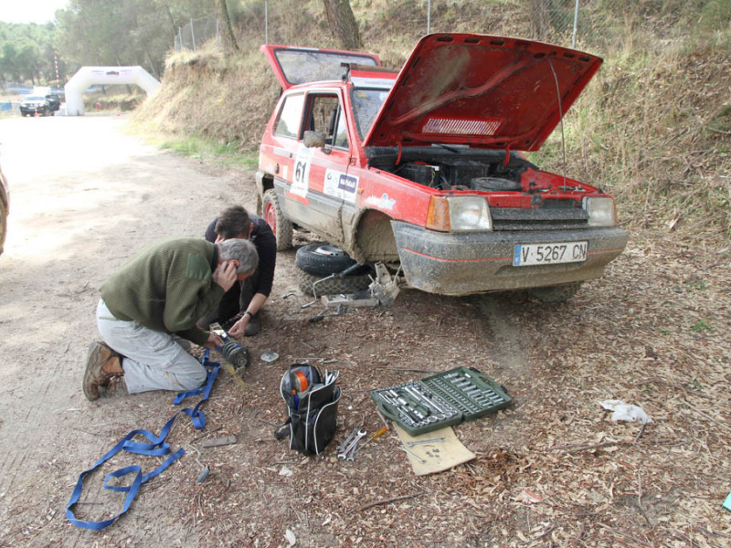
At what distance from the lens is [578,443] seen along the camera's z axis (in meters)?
2.59

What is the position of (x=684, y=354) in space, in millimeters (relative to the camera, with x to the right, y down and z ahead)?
(2191, 555, 3430)

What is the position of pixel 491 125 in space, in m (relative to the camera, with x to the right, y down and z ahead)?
(1.08, -1.27, 4.28)

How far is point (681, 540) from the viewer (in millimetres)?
1995

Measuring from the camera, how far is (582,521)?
6.91ft

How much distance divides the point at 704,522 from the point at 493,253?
170cm

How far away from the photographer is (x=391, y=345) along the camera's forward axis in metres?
3.63

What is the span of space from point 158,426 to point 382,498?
135 centimetres

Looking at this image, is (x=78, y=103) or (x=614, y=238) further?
(x=78, y=103)

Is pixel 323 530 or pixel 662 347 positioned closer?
pixel 323 530

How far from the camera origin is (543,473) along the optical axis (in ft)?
7.82

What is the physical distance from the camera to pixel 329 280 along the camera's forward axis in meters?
4.39

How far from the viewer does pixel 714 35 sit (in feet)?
22.6

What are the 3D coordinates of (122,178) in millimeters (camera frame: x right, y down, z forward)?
(-5036, -1982, 10375)

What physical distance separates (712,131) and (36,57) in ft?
277

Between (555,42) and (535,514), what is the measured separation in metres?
8.90

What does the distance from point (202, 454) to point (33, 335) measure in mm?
2153

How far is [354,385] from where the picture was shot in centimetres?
312

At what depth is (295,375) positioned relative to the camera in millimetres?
2541

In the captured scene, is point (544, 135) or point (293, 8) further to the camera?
point (293, 8)

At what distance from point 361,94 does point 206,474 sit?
3.26 meters

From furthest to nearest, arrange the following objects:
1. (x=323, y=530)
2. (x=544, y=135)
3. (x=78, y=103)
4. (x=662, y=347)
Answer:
(x=78, y=103)
(x=544, y=135)
(x=662, y=347)
(x=323, y=530)

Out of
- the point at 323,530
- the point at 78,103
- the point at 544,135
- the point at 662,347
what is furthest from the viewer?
the point at 78,103
